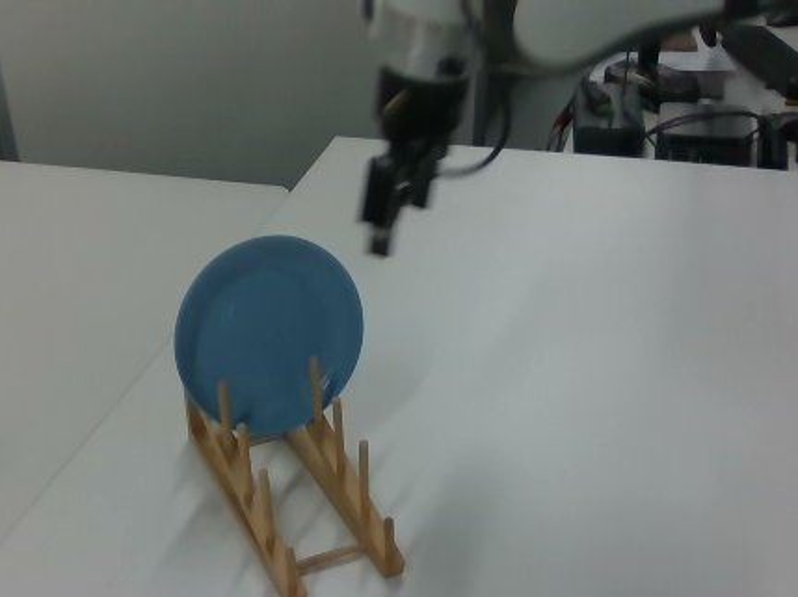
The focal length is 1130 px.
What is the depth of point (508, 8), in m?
0.771
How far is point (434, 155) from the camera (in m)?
1.005
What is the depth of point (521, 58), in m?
0.793
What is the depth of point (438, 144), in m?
0.991
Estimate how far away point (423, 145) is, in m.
0.981
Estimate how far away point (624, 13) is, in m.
0.756
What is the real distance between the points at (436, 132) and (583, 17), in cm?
20.2
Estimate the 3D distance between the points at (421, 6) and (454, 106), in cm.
9.7
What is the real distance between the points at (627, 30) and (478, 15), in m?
0.143
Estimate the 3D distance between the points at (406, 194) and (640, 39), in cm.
25.2
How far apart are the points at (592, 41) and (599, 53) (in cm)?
1.4
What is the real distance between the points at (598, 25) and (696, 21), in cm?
6.7
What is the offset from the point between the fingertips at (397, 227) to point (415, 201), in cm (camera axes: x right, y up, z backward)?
2.1, 3.0, -2.5
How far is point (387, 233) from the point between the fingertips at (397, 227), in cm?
5.7
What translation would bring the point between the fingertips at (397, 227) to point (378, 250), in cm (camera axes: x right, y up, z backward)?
-2.2, -2.9, 4.5
